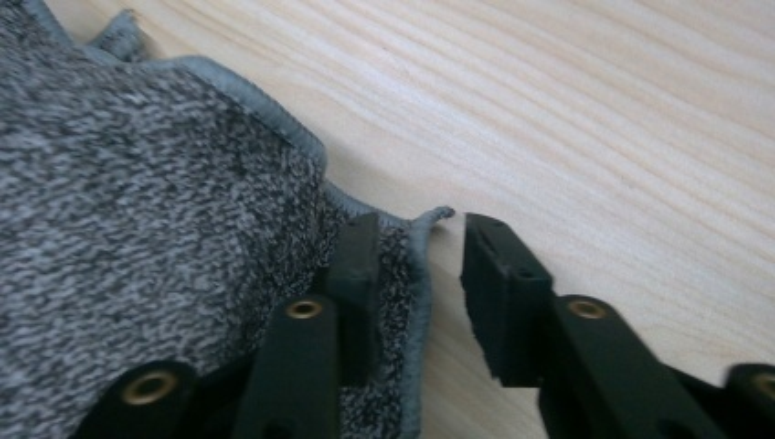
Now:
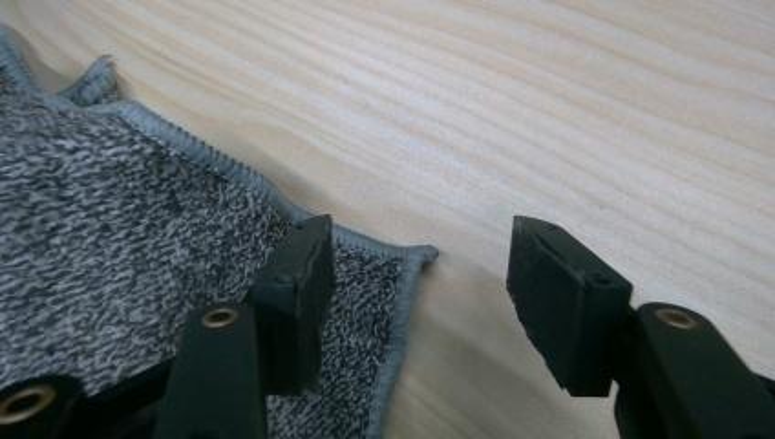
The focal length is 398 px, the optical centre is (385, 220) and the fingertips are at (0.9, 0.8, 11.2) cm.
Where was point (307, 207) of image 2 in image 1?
[350, 182]
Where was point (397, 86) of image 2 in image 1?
[437, 56]
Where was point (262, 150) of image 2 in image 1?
[301, 113]
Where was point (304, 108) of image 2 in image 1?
[342, 72]
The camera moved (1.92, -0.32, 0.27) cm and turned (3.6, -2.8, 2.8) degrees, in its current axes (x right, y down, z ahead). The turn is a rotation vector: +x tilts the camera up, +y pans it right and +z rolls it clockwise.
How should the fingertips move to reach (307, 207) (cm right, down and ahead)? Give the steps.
In image 1: (350, 182)
Lens distortion: small
With the camera's turn undone = (350, 182) rotated by (-3.6, 2.8, -2.8) degrees = (368, 208)
Parallax in x = 368 − 307 = 61 px
Pixels from centre = 368 − 385 = -17 px
Depth = (focal length × move right − pixels from centre × move ahead) / parallax = (398 × 1.92 − (-17) × 0.27) / 61 = (764.16 − (-4.59)) / 61 = 768.75 / 61 = 12.6 cm
Right of the camera = (x − centre x) × depth / focal length = (307 − 385) × 12.6 / 398 = -2.5 cm
Down from the camera = (y − centre y) × depth / focal length = (207 − 220) × 12.6 / 398 = -0.4 cm
Offset = (right, down, depth) − fingertips = (-2.5, -0.4, 12.6) − (0.9, 0.8, 11.2) = (-3.4, -1.2, 1.4) cm
Would closing now pinch that exact spot? no
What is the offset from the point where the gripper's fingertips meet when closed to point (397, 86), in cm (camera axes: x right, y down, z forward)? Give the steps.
In image 1: (437, 56)
Lens distortion: small
With the camera's turn undone = (437, 56) rotated by (-3.6, 2.8, -2.8) degrees = (448, 81)
Parallax in x = 448 − 397 = 51 px
Pixels from centre = 448 − 385 = 63 px
Depth = (focal length × move right − pixels from centre × move ahead) / parallax = (398 × 1.92 − 63 × 0.27) / 51 = (764.16 − 17.01) / 51 = 747.15 / 51 = 14.7 cm
Right of the camera = (x − centre x) × depth / focal length = (397 − 385) × 14.7 / 398 = 0.4 cm
Down from the camera = (y − centre y) × depth / focal length = (86 − 220) × 14.7 / 398 = -4.9 cm
Offset = (right, down, depth) − fingertips = (0.4, -4.9, 14.7) − (0.9, 0.8, 11.2) = (-0.5, -5.7, 3.5) cm
Would closing now pinch that exact spot? no
